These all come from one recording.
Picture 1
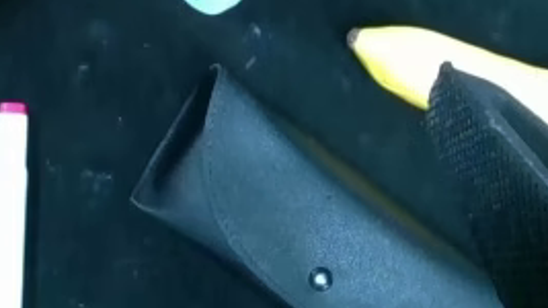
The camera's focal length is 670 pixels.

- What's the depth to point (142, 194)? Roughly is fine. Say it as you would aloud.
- Twenty-nine centimetres
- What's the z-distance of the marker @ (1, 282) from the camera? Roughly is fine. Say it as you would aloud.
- Twenty-seven centimetres
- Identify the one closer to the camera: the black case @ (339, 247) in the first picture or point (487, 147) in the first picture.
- Point (487, 147) in the first picture
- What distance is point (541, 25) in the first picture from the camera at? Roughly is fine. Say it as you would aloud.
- Thirty-seven centimetres
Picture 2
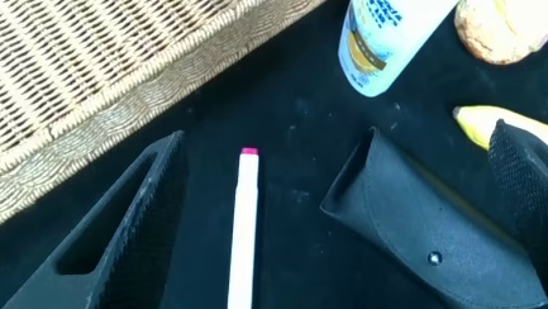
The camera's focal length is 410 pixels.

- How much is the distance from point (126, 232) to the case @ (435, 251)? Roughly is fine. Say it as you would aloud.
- Twenty-three centimetres
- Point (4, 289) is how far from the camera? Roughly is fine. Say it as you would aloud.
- Twenty-nine centimetres
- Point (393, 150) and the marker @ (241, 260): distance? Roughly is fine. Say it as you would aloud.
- Thirteen centimetres
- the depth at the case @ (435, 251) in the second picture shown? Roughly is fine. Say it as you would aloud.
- Twenty-seven centimetres
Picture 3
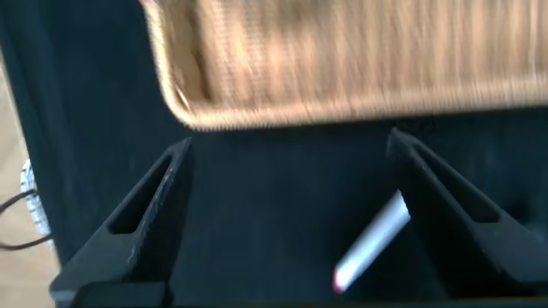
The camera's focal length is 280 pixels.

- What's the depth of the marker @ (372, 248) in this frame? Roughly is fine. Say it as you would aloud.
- Twenty-eight centimetres
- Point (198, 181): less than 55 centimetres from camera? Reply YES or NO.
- YES
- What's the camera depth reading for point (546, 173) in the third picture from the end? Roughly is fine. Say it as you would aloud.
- Ten centimetres
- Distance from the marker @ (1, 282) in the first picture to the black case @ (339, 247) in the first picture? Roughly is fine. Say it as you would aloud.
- Fourteen centimetres
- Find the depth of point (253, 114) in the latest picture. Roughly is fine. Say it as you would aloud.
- Twenty centimetres
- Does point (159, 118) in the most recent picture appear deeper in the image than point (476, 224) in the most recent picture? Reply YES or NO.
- YES
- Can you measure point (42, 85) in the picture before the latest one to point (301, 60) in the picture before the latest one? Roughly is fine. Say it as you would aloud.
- Nineteen centimetres
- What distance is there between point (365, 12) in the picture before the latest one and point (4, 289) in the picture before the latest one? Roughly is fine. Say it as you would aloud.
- Thirty centimetres
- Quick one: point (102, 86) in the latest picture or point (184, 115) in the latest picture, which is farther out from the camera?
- Point (102, 86) in the latest picture
